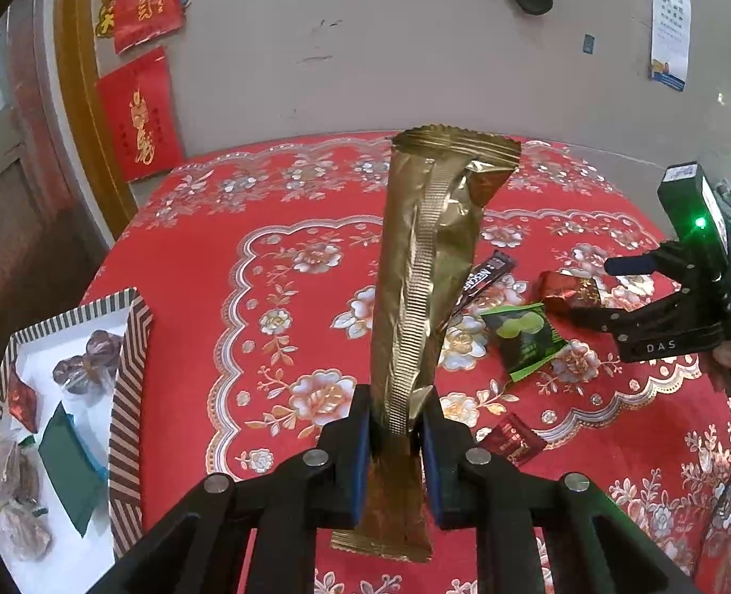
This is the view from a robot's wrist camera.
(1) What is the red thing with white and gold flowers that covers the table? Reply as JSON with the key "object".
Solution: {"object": "tablecloth"}
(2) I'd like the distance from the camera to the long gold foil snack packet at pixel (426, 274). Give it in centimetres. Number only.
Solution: 9.3
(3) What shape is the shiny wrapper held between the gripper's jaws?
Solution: Long and narrow, like a stick
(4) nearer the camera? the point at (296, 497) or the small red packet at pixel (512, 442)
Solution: point at (296, 497)
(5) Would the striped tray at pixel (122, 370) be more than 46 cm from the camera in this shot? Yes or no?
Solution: no
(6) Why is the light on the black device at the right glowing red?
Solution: It's actually glowing green.
